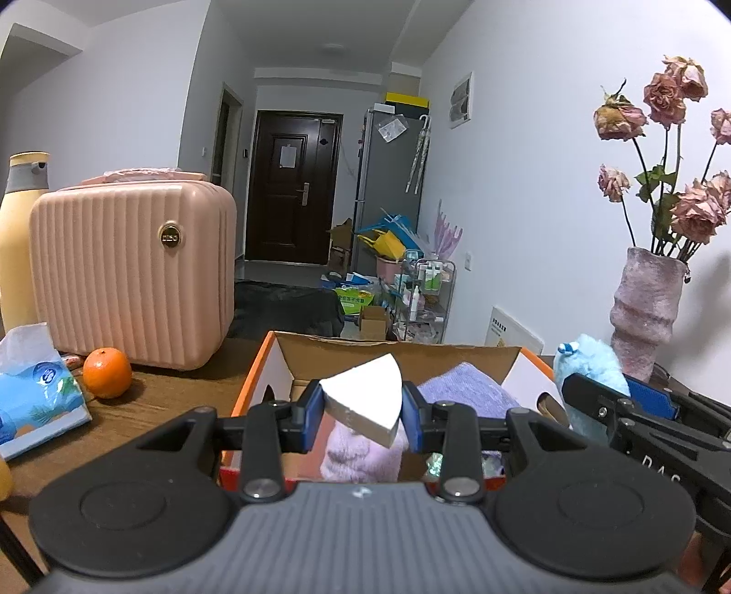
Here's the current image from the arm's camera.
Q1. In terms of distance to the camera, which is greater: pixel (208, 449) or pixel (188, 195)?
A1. Pixel (188, 195)

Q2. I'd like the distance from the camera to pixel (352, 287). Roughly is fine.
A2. 281 cm

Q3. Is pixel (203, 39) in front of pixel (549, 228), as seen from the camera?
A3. No

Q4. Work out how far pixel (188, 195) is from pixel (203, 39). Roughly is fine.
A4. 279 cm

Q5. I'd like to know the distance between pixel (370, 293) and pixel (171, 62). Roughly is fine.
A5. 256 cm

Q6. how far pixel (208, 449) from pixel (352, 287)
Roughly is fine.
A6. 274 cm

